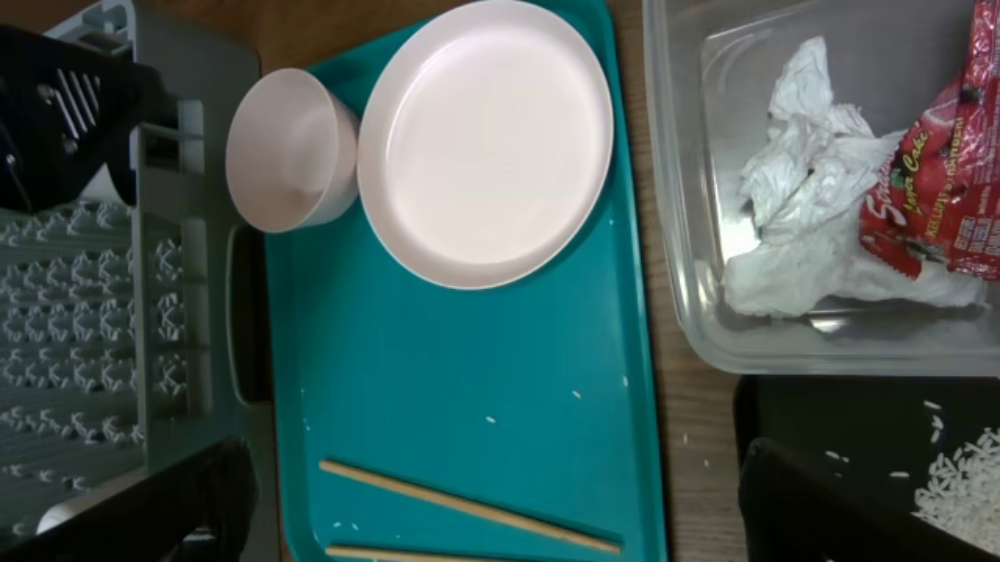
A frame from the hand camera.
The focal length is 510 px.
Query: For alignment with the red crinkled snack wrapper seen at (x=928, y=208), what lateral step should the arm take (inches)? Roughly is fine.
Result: My estimate is 7 in to the right.
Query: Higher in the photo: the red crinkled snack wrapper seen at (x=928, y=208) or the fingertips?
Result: In the photo, the red crinkled snack wrapper seen at (x=928, y=208) appears higher than the fingertips.
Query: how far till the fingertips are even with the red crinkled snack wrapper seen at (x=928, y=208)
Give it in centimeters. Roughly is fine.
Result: Close to 13 cm.
